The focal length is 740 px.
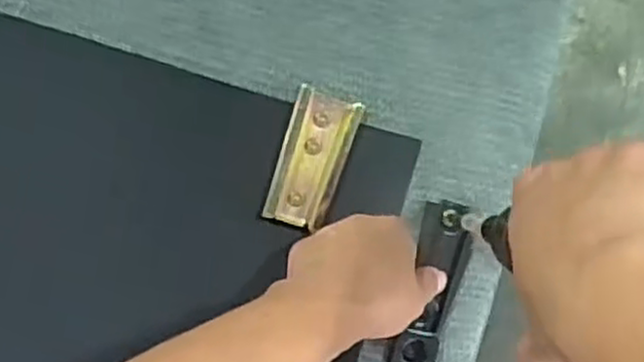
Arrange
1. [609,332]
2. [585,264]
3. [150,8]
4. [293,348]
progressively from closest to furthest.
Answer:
[609,332]
[585,264]
[293,348]
[150,8]

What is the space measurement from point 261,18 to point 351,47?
64mm

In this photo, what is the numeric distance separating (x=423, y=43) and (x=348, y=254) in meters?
0.164

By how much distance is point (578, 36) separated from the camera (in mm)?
672

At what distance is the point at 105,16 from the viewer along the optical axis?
0.479 metres

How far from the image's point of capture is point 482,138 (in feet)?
1.690

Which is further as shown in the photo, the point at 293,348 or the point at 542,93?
the point at 542,93

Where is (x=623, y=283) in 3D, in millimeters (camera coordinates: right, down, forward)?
(98, 34, 242)

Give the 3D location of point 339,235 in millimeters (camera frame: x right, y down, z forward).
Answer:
(11, 35, 469)

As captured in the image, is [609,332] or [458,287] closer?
[609,332]

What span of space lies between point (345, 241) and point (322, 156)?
8.1cm

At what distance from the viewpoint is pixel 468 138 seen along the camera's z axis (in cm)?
51.6

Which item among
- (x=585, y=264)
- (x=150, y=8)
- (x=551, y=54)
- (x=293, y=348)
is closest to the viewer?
(x=585, y=264)

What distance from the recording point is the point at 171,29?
1.588 ft

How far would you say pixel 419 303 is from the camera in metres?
0.461

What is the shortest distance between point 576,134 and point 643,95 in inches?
2.70

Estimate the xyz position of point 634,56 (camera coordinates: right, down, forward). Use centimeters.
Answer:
(28.6, -11.3, 67.7)

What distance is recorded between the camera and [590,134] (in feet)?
2.270

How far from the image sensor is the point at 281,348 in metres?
0.342

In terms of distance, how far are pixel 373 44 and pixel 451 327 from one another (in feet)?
0.674

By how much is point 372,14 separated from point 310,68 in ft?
0.182

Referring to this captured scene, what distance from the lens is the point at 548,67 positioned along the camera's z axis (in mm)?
532
